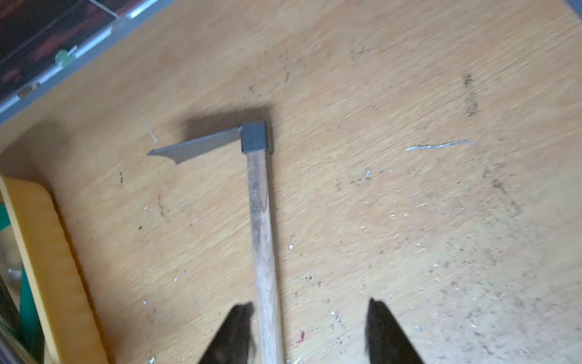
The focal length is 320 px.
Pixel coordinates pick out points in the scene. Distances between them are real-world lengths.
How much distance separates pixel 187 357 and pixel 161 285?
0.252 feet

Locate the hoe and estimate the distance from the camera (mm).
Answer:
(262, 226), 357 mm

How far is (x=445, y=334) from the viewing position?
307 mm

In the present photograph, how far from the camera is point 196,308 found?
1.243 ft

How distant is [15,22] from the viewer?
1.366ft

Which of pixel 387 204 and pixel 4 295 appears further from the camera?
pixel 4 295

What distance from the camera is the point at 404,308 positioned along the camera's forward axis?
1.042 ft

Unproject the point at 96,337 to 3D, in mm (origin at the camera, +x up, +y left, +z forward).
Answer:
(-161, 220, 396)

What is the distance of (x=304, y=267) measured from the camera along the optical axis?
348 mm

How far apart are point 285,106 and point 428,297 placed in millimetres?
234

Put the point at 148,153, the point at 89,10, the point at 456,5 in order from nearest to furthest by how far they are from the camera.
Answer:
1. the point at 456,5
2. the point at 148,153
3. the point at 89,10

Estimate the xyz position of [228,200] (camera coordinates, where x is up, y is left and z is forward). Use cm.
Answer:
(-1.8, 7.2, 37.9)

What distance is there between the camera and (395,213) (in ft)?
1.070

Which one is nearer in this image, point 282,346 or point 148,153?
point 282,346

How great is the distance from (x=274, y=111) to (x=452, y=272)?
240 mm

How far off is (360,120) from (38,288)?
372mm

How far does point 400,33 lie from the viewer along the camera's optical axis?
339 mm

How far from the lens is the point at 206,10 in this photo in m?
0.416
